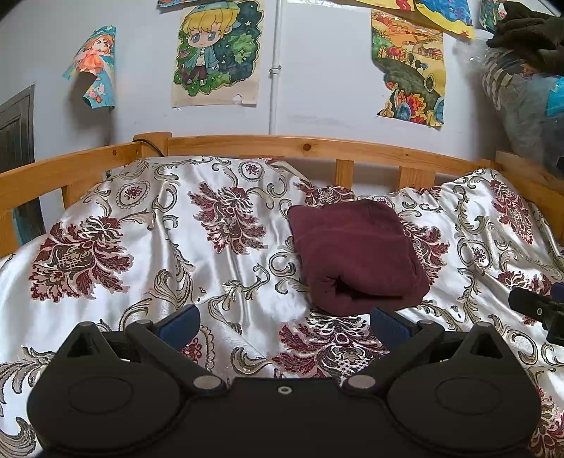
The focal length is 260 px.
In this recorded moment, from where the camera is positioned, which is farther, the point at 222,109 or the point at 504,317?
the point at 222,109

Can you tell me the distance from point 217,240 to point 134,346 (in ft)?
1.101

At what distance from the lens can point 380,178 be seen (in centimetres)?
70.6

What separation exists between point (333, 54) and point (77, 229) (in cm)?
74.8

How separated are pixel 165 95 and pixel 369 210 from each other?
0.662m

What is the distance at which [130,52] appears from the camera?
1.861 ft

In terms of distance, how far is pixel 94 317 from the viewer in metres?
0.200

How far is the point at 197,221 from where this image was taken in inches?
16.24

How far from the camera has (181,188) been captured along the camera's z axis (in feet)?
1.432

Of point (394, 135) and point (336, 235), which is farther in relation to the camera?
point (394, 135)

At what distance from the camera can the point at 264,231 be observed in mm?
496

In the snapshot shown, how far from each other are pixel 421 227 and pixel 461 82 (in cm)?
58.9

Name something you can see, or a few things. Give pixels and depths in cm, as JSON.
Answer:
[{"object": "wooden bed rail", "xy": [88, 162], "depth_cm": 40.2}, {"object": "maroon garment", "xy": [356, 257], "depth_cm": 34.0}, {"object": "floral satin bedspread", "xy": [148, 254], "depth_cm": 31.2}]

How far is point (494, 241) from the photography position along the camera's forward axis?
428 millimetres

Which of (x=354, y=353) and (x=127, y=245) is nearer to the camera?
(x=354, y=353)

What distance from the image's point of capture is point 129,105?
2.111 ft

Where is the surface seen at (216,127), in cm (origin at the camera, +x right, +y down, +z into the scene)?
(-19.7, -33.3, 68.9)

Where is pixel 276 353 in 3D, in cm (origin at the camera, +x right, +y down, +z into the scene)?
(-1.0, 11.8, 26.5)
